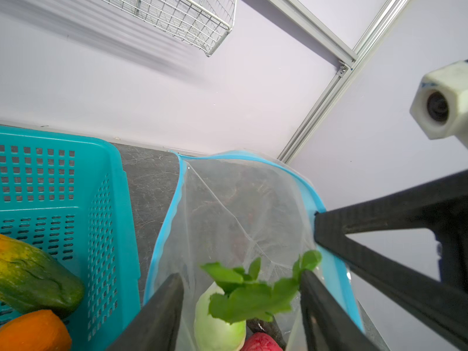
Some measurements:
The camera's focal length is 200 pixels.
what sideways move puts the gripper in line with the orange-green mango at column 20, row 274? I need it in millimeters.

210 mm to the left

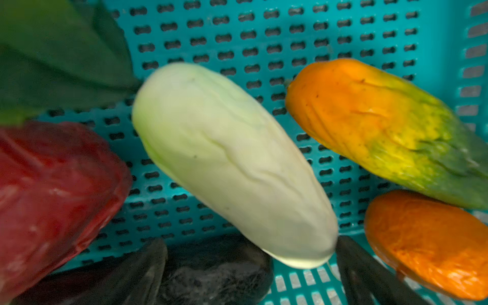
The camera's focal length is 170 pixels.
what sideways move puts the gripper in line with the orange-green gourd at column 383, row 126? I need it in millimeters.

60 mm to the right

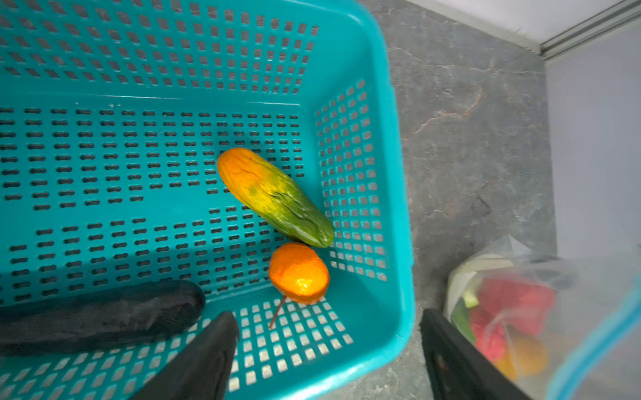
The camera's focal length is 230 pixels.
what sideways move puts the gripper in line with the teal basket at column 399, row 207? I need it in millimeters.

63 mm to the right

